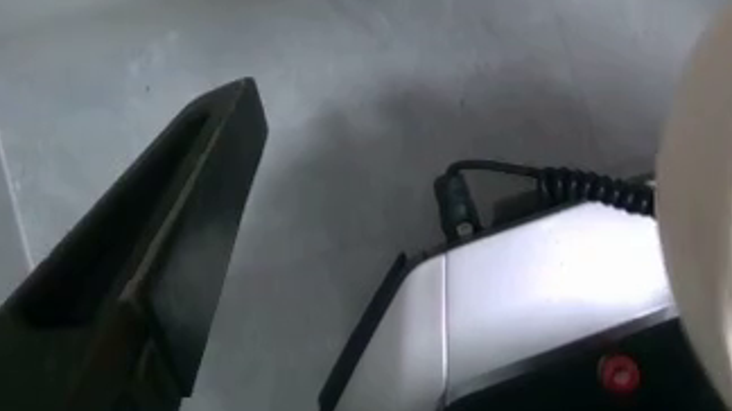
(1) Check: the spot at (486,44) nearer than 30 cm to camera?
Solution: no
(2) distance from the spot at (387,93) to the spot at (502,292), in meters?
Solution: 0.303 m
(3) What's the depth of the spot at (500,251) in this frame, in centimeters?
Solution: 49.5 cm
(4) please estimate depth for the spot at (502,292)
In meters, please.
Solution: 0.496 m
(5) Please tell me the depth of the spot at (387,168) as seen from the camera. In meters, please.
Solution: 0.739 m
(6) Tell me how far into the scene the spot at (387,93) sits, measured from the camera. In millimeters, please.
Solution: 737 mm
